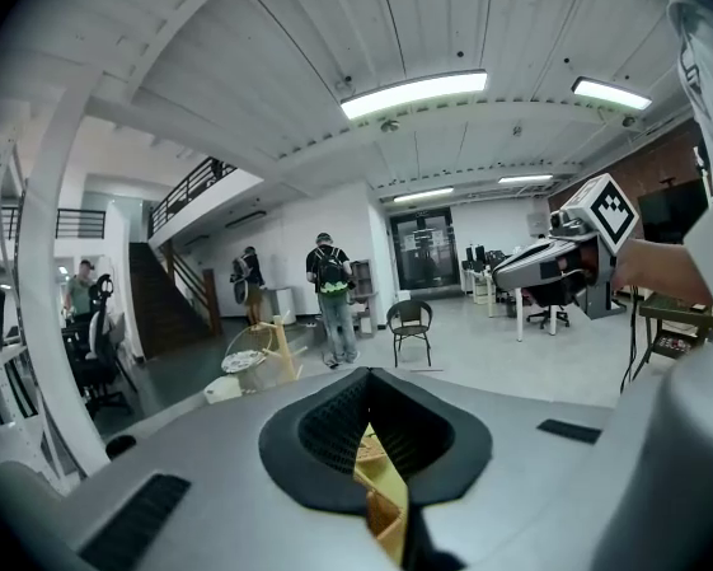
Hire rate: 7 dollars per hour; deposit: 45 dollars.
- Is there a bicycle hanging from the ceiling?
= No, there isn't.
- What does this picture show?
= It shows a robot gripper's view of a bright workshop or office with people, chairs, a staircase and another robot arm.
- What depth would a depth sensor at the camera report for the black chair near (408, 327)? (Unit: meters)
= 2.29
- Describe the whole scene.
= A wide, distorted view shows a large indoor workspace with white walls, a pale floor and long ceiling lights. A few people stand in the left half of the room near a staircase, and there are chairs, desks and a robot arm with a patterned marker cube on the right. Dark gripper jaws fill the bottom of the view.
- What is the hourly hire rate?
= 7 dollars per hour
